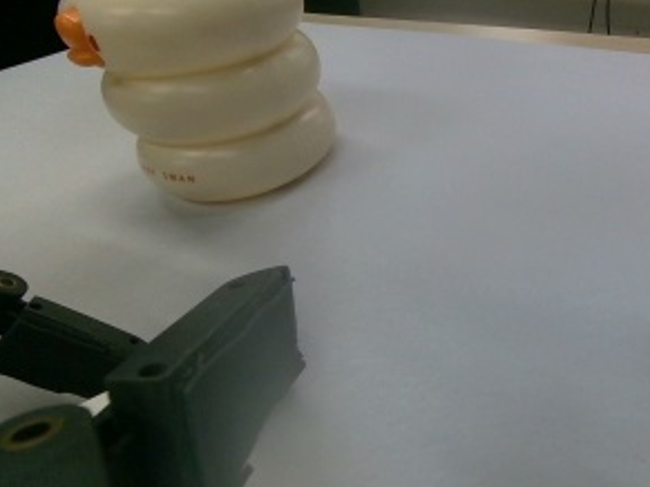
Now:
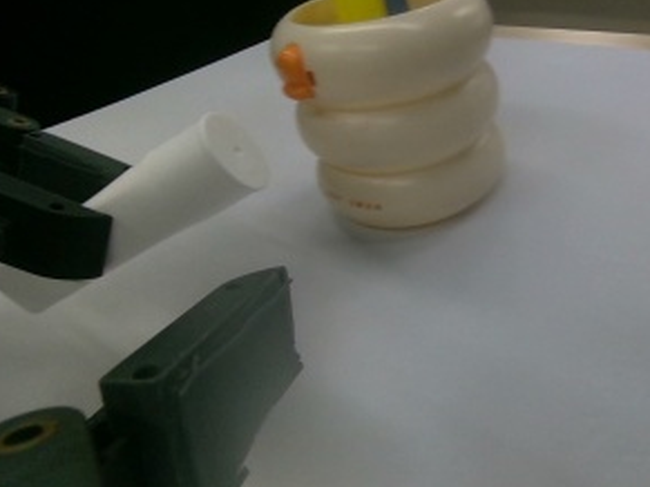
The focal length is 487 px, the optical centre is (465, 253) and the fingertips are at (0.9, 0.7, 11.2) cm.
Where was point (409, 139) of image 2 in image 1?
[217, 108]
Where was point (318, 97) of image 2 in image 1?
[107, 63]
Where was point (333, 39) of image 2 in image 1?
[123, 2]
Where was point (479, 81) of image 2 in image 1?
[294, 51]
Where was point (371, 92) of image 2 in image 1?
[170, 58]
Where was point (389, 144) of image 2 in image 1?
[195, 113]
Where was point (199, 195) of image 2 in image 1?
out of view
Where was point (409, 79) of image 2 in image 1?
[208, 45]
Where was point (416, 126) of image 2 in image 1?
[227, 94]
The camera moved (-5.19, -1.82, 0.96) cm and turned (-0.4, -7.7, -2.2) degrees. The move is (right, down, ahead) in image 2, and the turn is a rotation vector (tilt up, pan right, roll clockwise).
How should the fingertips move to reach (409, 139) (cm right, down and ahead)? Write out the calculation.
Same point in image 1: (217, 108)
Lens distortion: small
Without the rotation = (217, 108) rotated by (0.4, 7.7, 2.2) degrees = (300, 105)
Disparity in x = 300 − 409 = -109 px
Pixels from centre = 300 − 465 = -165 px
Depth = (focal length × move right − pixels from centre × move ahead) / disparity = (487 × (-5.19) − (-165) × 0.96) / (-109) = (-2527.53 − (-158.4)) / (-109) = -2369.13 / (-109) = 21.7 cm
Right of the camera = (x − centre x) × depth / focal length = (409 − 465) × 21.7 / 487 = -2.5 cm
Down from the camera = (y − centre y) × depth / focal length = (139 − 253) × 21.7 / 487 = -5.1 cm
Offset = (right, down, depth) − fingertips = (-2.5, -5.1, 21.7) − (0.9, 0.7, 11.2) = (-3.4, -5.8, 10.5) cm
Between the fingers? no
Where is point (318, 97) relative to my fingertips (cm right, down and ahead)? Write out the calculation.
Same point in image 1: (107, 63)
Lens distortion: small
Without the rotation = (107, 63) rotated by (0.4, 7.7, 2.2) degrees = (205, 63)
Disparity in x = 205 − 318 = -113 px
Pixels from centre = 205 − 465 = -260 px
Depth = (focal length × move right − pixels from centre × move ahead) / disparity = (487 × (-5.19) − (-260) × 0.96) / (-113) = (-2527.53 − (-249.6)) / (-113) = -2277.93 / (-113) = 20.2 cm
Right of the camera = (x − centre x) × depth / focal length = (318 − 465) × 20.2 / 487 = -6.1 cm
Down from the camera = (y − centre y) × depth / focal length = (97 − 253) × 20.2 / 487 = -6.5 cm
Offset = (right, down, depth) − fingertips = (-6.1, -6.5, 20.2) − (0.9, 0.7, 11.2) = (-7.0, -7.2, 9.0) cm
Between the fingers? no
